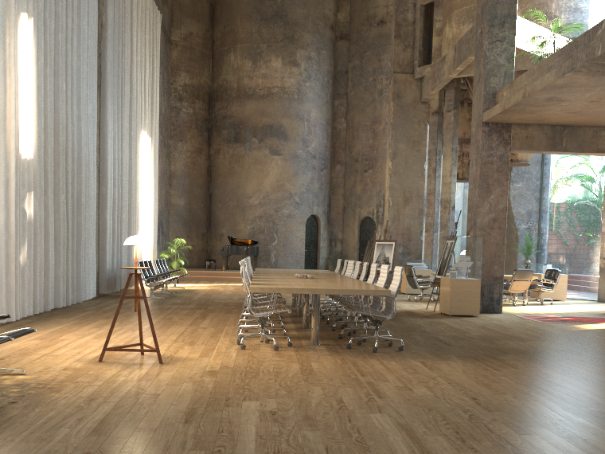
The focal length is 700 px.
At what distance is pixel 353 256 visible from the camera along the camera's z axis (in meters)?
28.7

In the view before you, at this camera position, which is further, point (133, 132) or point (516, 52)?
point (133, 132)

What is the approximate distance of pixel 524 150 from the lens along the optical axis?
47.2 ft

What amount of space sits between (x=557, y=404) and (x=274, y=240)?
22.2 metres

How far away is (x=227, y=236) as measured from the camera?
2566 centimetres

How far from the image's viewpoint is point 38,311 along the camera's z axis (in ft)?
35.3

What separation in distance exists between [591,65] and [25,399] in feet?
27.9

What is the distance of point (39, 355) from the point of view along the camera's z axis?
287 inches

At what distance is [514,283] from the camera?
646 inches

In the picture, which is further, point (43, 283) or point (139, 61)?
point (139, 61)

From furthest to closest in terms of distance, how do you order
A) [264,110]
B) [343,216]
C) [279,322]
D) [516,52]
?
[343,216] > [264,110] > [516,52] > [279,322]

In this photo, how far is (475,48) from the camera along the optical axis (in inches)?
592

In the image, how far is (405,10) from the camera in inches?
847

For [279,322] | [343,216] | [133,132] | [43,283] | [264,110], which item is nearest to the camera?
[279,322]

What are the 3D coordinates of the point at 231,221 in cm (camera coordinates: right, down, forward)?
(-281, -18, 2784)

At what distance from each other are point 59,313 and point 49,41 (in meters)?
4.41

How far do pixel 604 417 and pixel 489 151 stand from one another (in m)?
9.81

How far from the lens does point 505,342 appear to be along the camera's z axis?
9.52 m

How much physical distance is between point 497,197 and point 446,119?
678 centimetres

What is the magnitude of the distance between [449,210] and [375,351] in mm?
12832

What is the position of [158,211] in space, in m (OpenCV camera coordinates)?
(-5.02, -0.52, 24.72)

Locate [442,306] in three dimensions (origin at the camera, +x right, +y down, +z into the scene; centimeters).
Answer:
(278, 157, 1378)

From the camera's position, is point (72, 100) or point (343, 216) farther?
point (343, 216)
